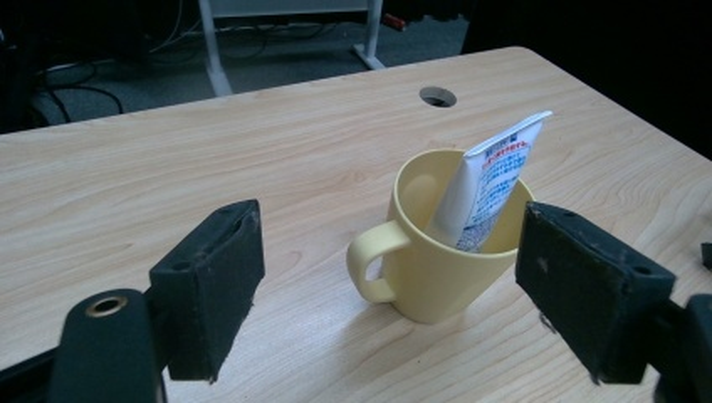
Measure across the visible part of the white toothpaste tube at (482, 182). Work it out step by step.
Real size ≈ 6.7 cm
Endpoints: (450, 246), (510, 128)
Size in the image = √((510 - 450)² + (246 - 128)²) = 132 px
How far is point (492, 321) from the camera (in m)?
0.273
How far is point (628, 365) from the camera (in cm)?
6.9
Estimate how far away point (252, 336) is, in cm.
24.6
